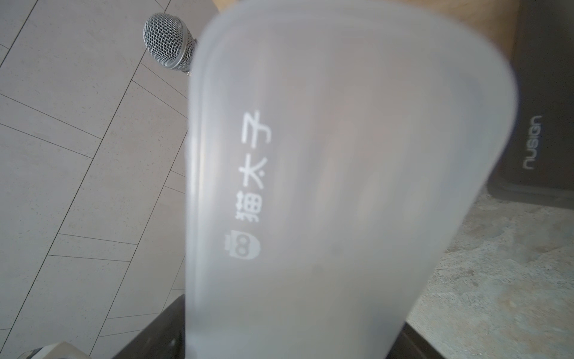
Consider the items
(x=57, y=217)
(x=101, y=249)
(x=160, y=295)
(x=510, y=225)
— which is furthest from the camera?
(x=160, y=295)

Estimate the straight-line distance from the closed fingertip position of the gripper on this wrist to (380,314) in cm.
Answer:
5.3

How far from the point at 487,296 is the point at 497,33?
277 millimetres

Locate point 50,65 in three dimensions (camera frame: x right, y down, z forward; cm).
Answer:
(-35.8, -18.5, 31.7)

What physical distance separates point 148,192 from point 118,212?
0.066 meters

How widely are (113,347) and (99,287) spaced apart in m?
0.156

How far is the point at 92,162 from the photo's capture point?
378mm

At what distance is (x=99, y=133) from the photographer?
376 millimetres

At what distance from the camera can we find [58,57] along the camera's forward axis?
12.66 inches

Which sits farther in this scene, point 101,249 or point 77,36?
point 101,249

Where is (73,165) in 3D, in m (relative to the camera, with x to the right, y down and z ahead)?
(-0.366, -0.042, 0.359)

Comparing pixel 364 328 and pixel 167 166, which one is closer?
pixel 364 328

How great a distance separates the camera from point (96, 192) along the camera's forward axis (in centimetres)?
39.1

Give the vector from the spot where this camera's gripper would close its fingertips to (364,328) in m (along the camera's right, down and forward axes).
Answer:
(0.042, 0.013, 0.004)

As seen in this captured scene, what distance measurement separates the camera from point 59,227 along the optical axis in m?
0.365

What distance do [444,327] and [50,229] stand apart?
640 millimetres

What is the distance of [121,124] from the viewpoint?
0.397m

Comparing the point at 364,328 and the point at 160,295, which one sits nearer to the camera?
the point at 364,328

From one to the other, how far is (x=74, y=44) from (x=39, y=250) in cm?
33.3

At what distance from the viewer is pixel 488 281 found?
0.257m

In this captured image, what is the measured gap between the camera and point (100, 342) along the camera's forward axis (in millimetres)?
449

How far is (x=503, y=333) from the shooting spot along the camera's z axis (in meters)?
0.239

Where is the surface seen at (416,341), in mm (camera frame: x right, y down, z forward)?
(46, 47, 67)

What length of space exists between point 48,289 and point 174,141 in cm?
34.6

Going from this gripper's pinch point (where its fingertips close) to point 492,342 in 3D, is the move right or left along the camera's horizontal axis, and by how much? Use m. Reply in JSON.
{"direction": "right", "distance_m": 0.258}

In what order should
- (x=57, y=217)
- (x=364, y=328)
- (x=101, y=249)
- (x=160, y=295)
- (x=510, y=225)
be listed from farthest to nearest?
1. (x=160, y=295)
2. (x=101, y=249)
3. (x=57, y=217)
4. (x=510, y=225)
5. (x=364, y=328)

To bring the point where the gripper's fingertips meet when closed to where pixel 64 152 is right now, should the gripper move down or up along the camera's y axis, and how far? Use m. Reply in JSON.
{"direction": "up", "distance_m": 0.113}
